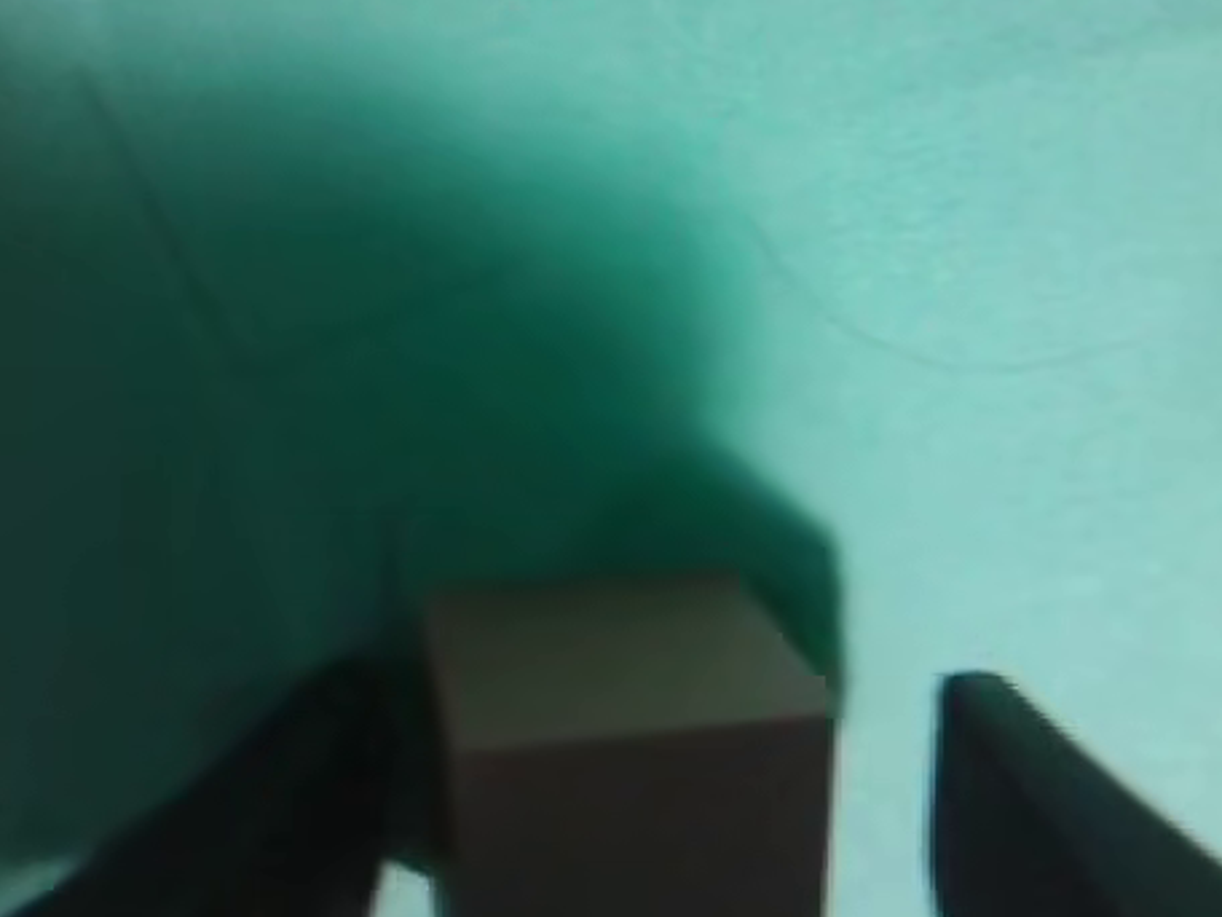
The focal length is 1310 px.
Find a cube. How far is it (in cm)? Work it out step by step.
Location: (625, 811)
Edge pixels: (448, 827), (828, 812)
Size in pixels = sqrt((828 - 448)^2 + (827 - 812)^2) = 380 px
Actual size: about 3.0 cm
Distance from the camera = focal length * actual size / size in pixels = 1310 * 3.0 / 380 = 10.3 cm
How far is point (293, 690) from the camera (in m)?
0.120
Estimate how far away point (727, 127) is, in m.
0.119
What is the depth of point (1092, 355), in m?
0.133
